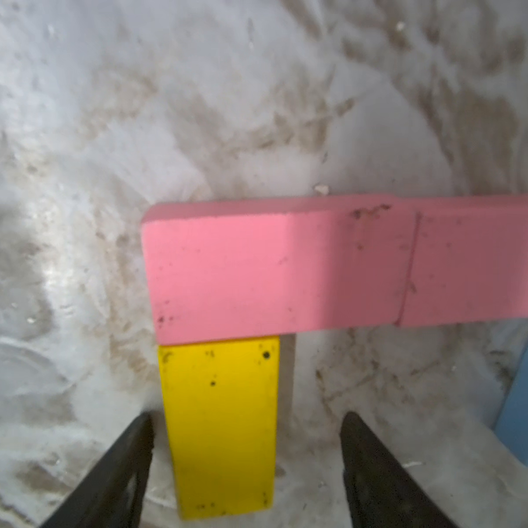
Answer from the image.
- Find the gripper displacement, left-right and up-down in the camera view, that aligns it with the yellow block near (220, 426). Use centimetres. Just the number. Use signs: + is right and up.
= (-0.8, 1.5)
- Gripper needs to go left or right to reach the pink stem near (379, 265)?
= right
- I'd like to know the vertical offset, gripper frame, from my fingers' line to the pink stem near (379, 265). Use centimetres. Just the number. Count up as positive.
= 5.6
